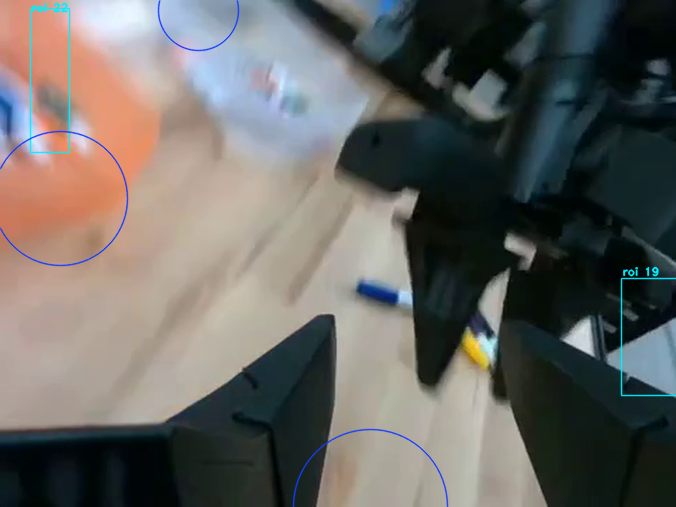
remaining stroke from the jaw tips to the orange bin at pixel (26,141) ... 0.194 meters.
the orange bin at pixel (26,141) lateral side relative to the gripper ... Left.
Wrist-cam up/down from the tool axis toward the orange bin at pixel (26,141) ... Up.
